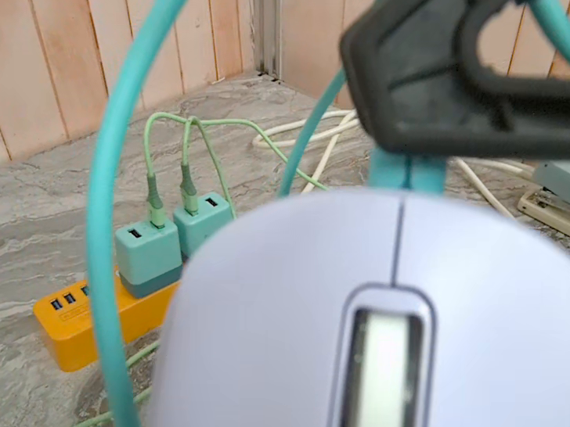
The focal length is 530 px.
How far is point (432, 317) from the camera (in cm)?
6.1
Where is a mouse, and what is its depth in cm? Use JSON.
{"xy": [393, 414], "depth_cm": 5.9}
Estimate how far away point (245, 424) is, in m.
0.06
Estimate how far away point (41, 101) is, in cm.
60.6
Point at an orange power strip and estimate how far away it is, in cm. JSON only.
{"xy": [64, 313], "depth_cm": 36.7}
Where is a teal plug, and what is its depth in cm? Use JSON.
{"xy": [205, 215], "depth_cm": 39.0}
